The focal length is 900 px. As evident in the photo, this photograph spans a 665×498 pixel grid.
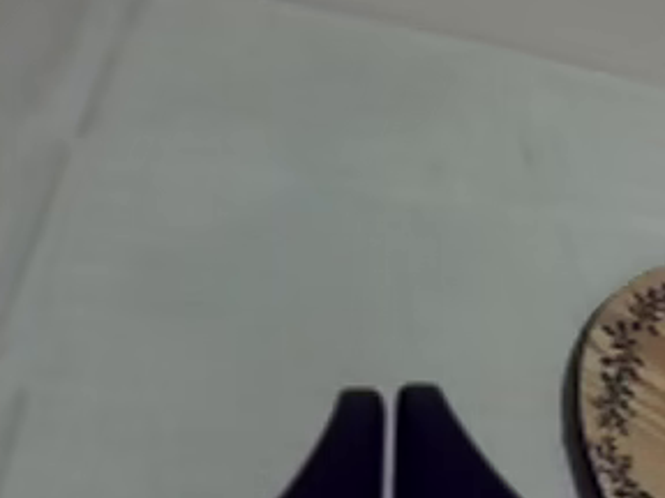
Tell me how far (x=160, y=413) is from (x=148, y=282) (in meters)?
0.076

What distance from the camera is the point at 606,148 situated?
60.2 centimetres

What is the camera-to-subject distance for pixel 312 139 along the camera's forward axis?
1.729 ft

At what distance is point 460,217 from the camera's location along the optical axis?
19.76 inches

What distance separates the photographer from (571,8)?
0.679 meters

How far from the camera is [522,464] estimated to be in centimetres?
37.0

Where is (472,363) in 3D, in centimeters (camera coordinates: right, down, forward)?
(6.5, 5.4, 41.3)

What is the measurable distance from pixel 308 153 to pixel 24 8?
23.3cm

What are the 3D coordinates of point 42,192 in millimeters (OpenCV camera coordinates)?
(-145, -27, 431)

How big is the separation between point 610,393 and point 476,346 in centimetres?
6.8

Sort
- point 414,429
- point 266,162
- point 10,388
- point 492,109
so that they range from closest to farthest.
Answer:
point 414,429
point 10,388
point 266,162
point 492,109

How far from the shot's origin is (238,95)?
0.546 meters

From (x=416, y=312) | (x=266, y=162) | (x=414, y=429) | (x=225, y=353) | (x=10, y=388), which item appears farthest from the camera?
(x=266, y=162)

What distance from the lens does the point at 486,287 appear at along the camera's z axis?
456 millimetres

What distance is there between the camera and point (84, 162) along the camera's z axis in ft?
1.507

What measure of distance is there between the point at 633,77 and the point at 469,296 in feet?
1.183

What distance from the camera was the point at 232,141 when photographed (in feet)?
1.661

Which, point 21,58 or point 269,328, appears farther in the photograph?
point 21,58

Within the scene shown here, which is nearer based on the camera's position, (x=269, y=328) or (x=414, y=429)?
(x=414, y=429)

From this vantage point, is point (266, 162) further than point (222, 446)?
Yes

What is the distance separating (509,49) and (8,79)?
0.391 metres

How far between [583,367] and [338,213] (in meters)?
0.153

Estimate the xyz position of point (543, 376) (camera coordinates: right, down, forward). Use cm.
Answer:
(10.0, 6.1, 41.5)
